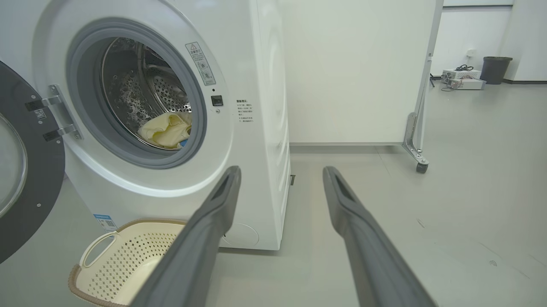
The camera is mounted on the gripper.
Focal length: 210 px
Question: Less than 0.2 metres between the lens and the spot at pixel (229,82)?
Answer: no

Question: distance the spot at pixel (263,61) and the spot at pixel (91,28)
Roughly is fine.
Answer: 0.35 metres

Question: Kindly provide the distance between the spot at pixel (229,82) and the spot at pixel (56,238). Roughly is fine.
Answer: 0.98 metres

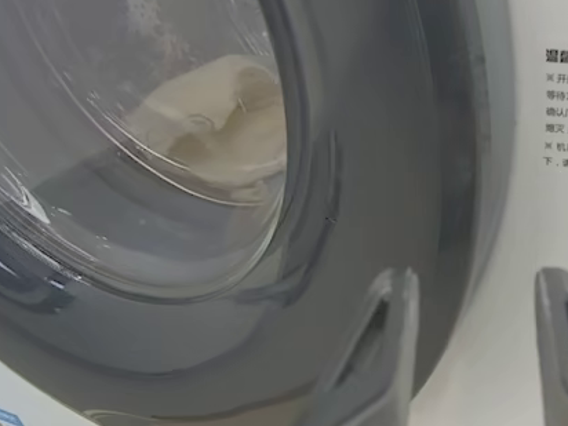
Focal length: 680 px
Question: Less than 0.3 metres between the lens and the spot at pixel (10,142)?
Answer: no

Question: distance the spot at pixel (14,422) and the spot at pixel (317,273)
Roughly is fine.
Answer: 0.46 metres

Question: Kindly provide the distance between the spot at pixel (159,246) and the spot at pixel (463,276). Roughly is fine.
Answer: 0.23 metres

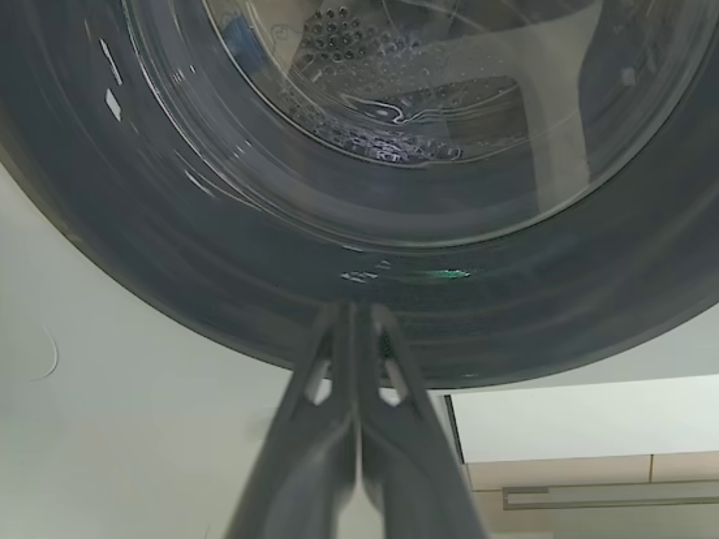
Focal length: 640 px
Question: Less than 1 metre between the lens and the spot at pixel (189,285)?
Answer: yes

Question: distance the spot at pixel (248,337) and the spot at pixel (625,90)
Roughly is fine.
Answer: 0.27 metres

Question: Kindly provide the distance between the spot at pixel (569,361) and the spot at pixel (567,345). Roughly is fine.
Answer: 0.01 metres

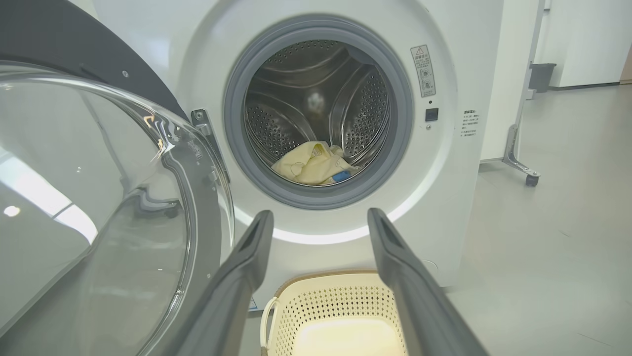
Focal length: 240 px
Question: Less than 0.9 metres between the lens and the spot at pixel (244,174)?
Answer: yes

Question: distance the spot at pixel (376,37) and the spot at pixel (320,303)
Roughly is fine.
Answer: 0.57 metres

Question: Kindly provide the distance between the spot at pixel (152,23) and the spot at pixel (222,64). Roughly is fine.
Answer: 0.11 metres

